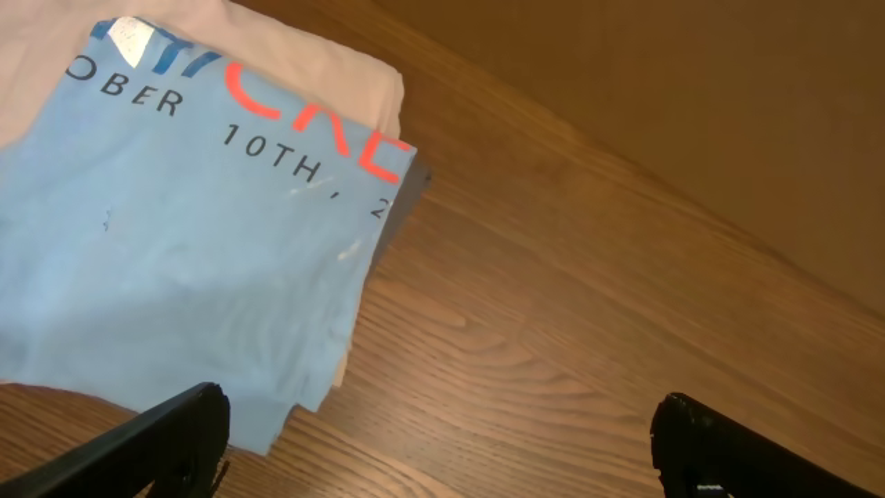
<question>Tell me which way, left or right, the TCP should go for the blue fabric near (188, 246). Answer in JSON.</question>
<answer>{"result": "left"}</answer>
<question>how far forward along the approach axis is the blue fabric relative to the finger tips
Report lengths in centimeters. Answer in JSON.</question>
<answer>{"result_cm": 16.9}</answer>
